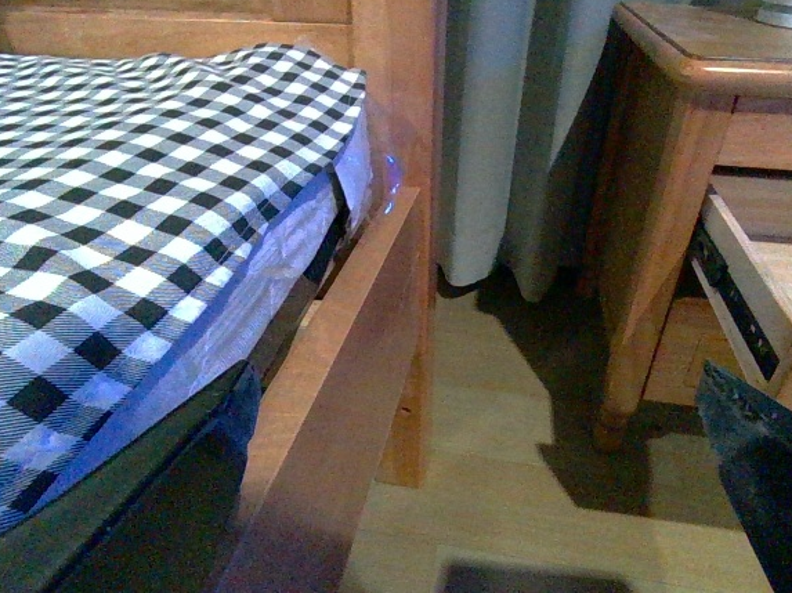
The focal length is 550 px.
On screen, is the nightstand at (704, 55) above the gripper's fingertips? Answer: Yes.
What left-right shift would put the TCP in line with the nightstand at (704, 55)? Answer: My estimate is 21.4 cm to the right.
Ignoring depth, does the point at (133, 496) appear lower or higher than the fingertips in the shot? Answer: In the shot, the point at (133, 496) appears lower than the fingertips.
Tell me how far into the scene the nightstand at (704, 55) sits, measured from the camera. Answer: Looks like 43.9 cm.
